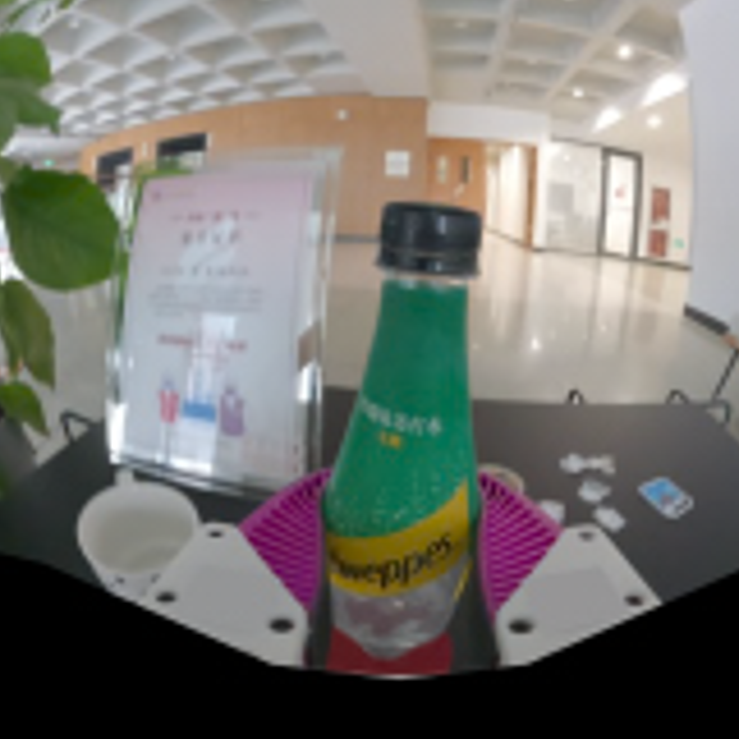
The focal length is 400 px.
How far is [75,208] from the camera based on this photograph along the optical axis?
43.2 centimetres

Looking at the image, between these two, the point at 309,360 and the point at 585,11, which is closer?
the point at 309,360

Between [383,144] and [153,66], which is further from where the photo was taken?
[383,144]

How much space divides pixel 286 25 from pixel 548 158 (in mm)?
5240

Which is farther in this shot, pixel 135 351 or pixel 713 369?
pixel 713 369

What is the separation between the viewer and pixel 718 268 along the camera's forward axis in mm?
2177

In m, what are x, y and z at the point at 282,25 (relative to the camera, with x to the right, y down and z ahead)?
(-1.123, -3.873, 3.248)

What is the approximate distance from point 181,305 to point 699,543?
1.820 ft

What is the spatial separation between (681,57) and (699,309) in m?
3.18

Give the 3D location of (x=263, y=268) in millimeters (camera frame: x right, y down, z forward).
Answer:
(-97, -89, 347)

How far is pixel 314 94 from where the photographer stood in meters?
6.29

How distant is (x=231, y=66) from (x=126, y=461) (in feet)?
22.70

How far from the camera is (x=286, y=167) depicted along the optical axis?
1.113 feet

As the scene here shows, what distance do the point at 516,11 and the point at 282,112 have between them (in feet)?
16.81

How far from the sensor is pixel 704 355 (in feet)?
6.31

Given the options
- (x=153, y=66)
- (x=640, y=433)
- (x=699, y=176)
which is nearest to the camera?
(x=640, y=433)

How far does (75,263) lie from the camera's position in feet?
1.49

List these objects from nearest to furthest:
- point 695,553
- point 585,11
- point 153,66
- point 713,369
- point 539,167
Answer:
1. point 695,553
2. point 713,369
3. point 585,11
4. point 153,66
5. point 539,167

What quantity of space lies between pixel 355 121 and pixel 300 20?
3435mm

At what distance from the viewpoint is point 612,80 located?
4106 millimetres

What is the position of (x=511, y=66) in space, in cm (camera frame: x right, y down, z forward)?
(215.8, -463.5, 460.9)

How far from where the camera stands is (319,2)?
267.6 centimetres

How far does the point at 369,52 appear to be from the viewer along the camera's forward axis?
4.08 m
